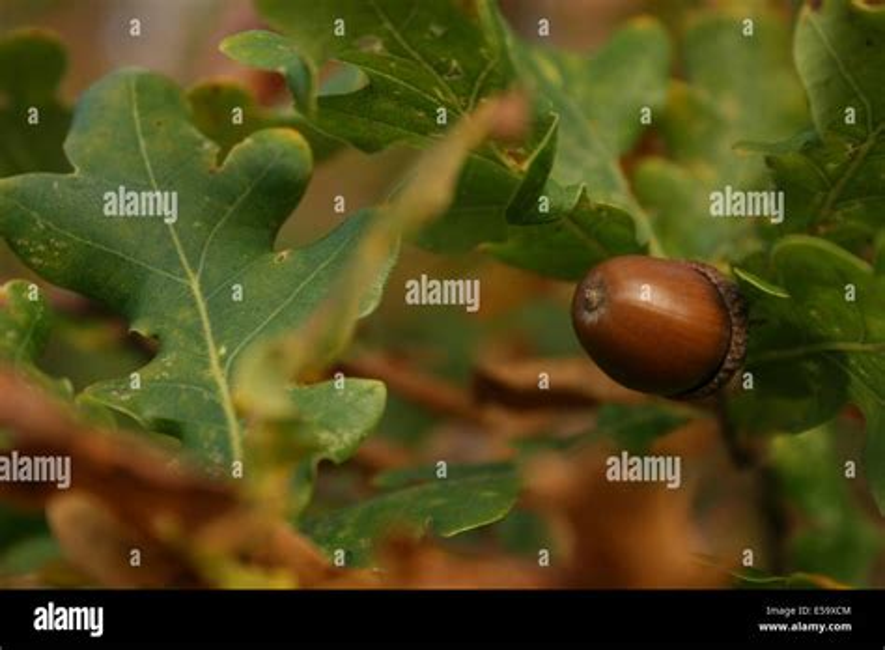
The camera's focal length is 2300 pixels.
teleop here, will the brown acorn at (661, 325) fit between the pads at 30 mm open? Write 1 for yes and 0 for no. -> 1
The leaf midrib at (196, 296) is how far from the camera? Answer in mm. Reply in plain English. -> 325 mm.
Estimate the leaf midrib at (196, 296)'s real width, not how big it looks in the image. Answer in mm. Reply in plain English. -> It measures about 1 mm.
